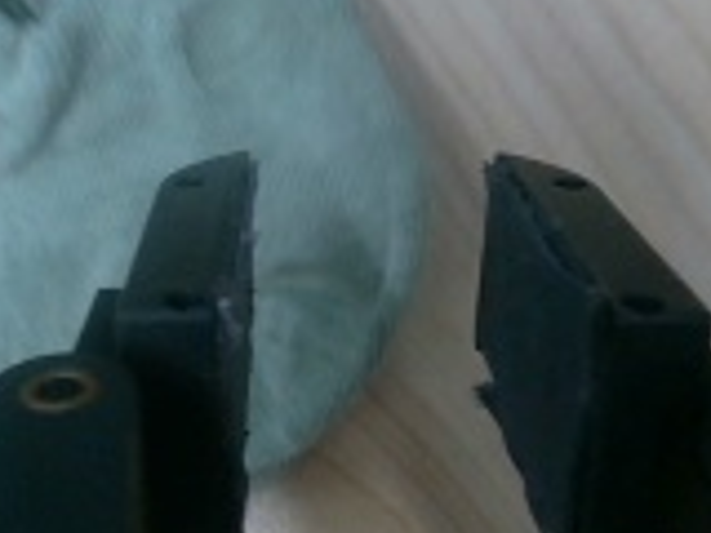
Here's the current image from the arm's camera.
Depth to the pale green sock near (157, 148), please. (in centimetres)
It's about 12.9 centimetres away.
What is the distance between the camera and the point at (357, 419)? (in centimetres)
I'd estimate 14.4 centimetres.
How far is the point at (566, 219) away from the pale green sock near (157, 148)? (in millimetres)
Approximately 62 millimetres.
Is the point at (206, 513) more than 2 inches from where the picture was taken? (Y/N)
Y
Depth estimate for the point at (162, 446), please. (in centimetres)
I'd say 7.6 centimetres.
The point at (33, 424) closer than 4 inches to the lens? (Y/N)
Y
